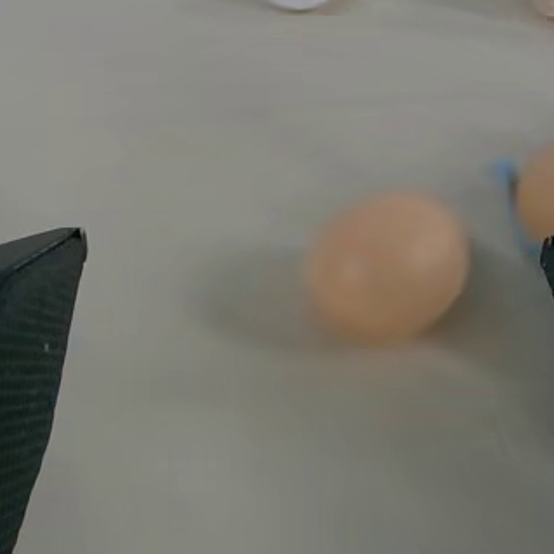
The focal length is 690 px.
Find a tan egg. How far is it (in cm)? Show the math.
Position in the image: (386, 270)
Edge pixels: (358, 205), (420, 330)
Apparent size = sqrt((420 - 358)^2 + (330 - 205)^2) = 140 px
Actual size: about 3.7 cm
Distance = focal length * actual size / apparent size = 690 * 3.7 / 140 = 18.2 cm
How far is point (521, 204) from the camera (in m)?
0.209
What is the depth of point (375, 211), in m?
0.185
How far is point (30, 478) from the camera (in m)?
0.080
